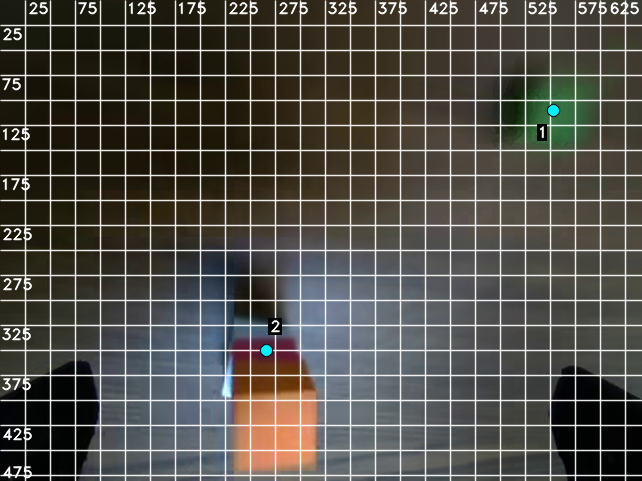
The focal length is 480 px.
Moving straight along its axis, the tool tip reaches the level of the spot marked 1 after 14.1 centimeters.
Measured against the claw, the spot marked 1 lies right.
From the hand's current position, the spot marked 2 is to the left.
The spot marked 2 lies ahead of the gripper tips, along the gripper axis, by 6.6 centimeters.
